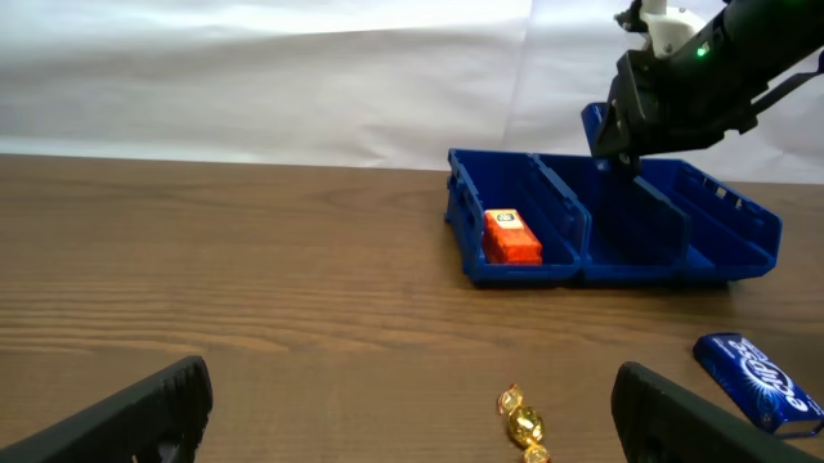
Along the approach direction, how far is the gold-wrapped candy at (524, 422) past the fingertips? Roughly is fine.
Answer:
approx. 5 in
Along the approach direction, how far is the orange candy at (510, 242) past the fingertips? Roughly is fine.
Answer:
approx. 11 in
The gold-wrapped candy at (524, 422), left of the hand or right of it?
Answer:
right
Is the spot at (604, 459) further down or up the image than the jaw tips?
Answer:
down
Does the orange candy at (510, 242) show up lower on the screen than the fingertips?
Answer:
no
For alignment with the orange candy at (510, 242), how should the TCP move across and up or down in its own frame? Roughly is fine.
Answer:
3 in to the right, then 4 in down
